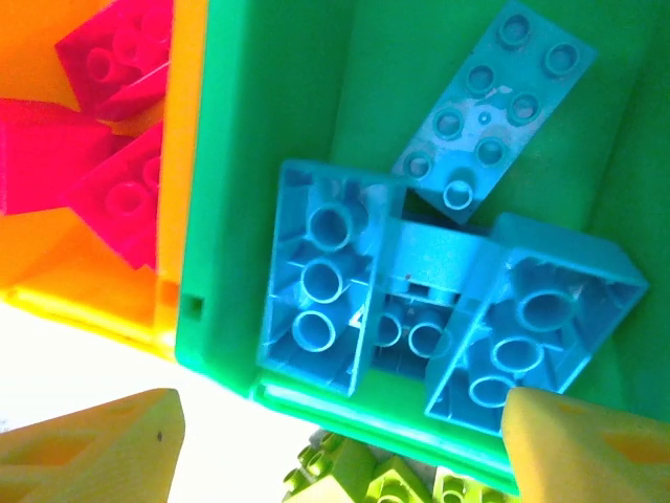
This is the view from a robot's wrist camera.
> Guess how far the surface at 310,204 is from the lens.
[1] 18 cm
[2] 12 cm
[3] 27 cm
2
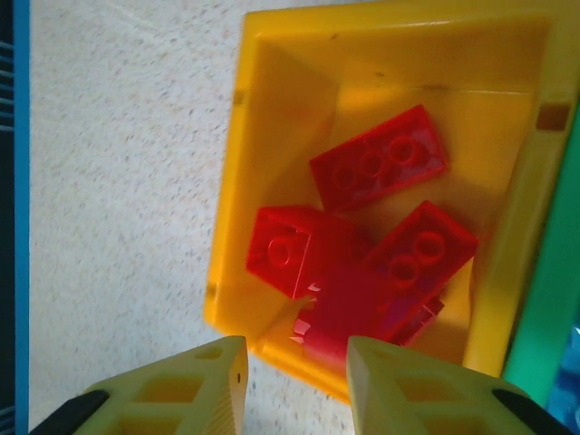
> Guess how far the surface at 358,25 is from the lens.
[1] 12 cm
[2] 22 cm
1
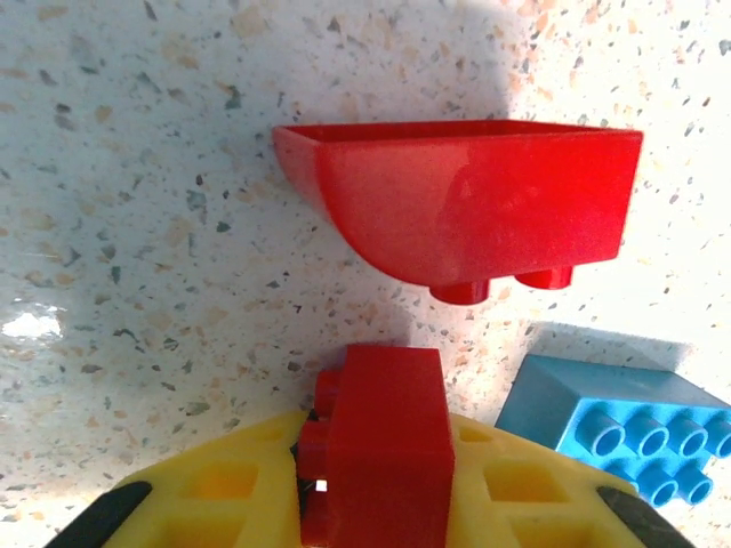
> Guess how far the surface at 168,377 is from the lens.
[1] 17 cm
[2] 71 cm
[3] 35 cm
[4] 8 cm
4
